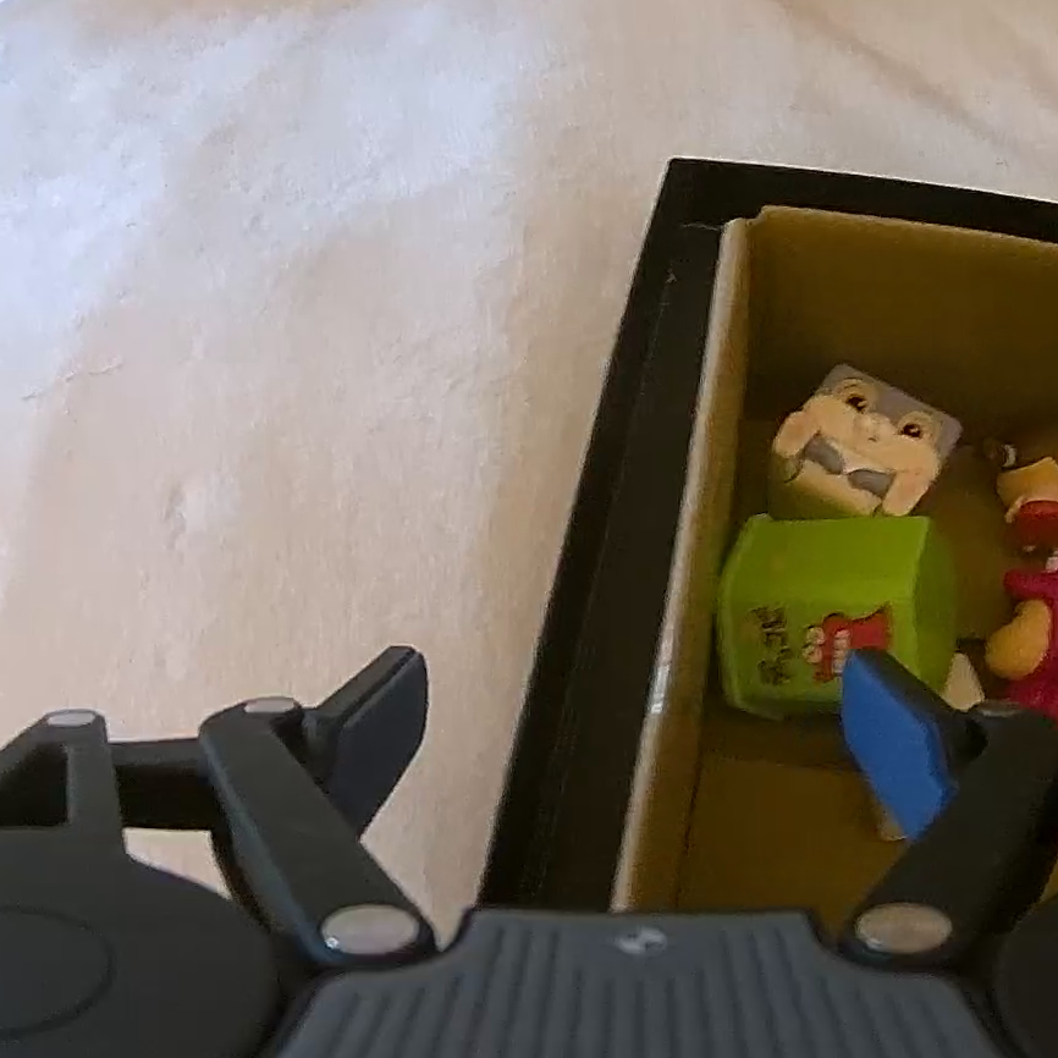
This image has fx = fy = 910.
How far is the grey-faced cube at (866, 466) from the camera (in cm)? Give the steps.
True span: about 4.6 cm
Opposite edges: (781, 422), (925, 496)
Span in the image = sqrt((925 - 781)^2 + (496 - 422)^2) = 162 px
Depth = focal length * true span / span in the image = 910 * 4.6 / 162 = 25.8 cm
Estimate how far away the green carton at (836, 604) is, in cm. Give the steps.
True span: about 4.6 cm
Opposite edges: (835, 704), (838, 519)
Span in the image = sqrt((838 - 835)^2 + (704 - 519)^2) = 185 px
Depth = focal length * true span / span in the image = 910 * 4.6 / 185 = 22.6 cm
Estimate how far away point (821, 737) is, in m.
0.247
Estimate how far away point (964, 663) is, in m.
0.245
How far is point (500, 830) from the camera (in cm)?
22.4
